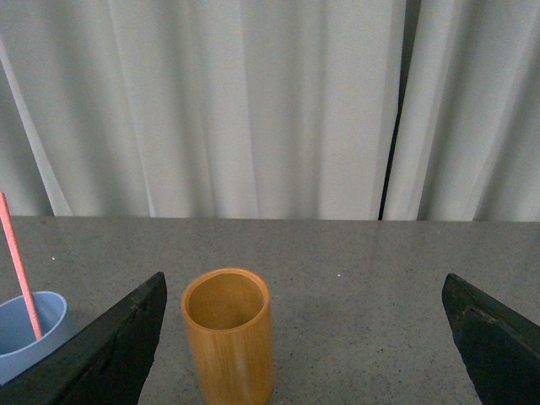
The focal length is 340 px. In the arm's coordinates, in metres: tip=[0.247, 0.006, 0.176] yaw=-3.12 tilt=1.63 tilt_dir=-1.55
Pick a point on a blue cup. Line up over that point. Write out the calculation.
Blue cup: pixel (21, 350)
Where the gripper would land: below the image
Error right in the image ≈ -0.226 m
Error up in the image ≈ 0.117 m
Image right, in the arm's axes = (cos(yaw), sin(yaw)) = (cos(-3.12), sin(-3.12)) = (-1.000, -0.022)
Image up, in the arm's axes = (-sin(yaw), cos(yaw)) = (0.022, -1.000)
Move = error right × image right + error up × image up = -0.226 × (-1.000, -0.022) + 0.117 × (0.022, -1.000) = (0.229, -0.112) m
New position = tip + move = (0.247, 0.006) + (0.229, -0.112) = (0.476, -0.106) m
Length of the move = √(0.229² + (-0.112)²) = 0.255 m
Lined up before moving (within 0.02 m)? 0.255 ≥ 0.02, so no
